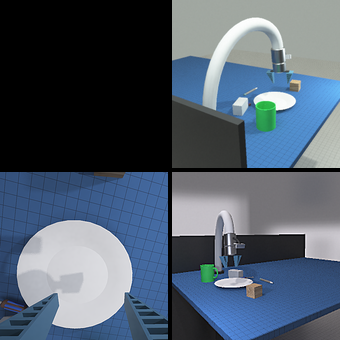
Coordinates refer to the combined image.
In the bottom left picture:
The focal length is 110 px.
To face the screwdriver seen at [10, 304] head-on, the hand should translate 18.1 centimetres to the left and 8.0 centimetres down.
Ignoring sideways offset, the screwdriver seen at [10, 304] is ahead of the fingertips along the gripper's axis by 8.7 centimetres.
